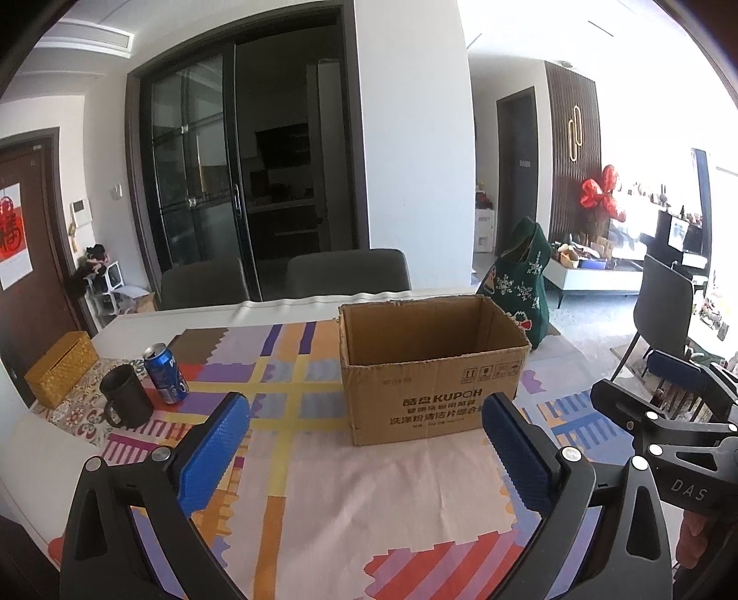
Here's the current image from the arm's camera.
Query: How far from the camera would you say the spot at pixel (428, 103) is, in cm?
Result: Close to 114.8 centimeters.
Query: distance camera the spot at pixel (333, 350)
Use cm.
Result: It's 58.3 centimeters away.
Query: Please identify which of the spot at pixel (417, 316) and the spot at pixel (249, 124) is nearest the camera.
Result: Closer: the spot at pixel (417, 316)
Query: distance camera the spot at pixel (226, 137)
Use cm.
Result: 127.1 centimeters.
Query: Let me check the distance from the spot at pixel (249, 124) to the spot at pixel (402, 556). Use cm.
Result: I get 380.6 centimeters.
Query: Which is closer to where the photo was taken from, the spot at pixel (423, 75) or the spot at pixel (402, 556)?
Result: It looks like the spot at pixel (402, 556) is nearer.
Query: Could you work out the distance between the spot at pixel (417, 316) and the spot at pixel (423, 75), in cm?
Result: 141.3 centimeters or so.
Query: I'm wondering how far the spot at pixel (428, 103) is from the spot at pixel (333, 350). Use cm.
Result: 135.3 centimeters
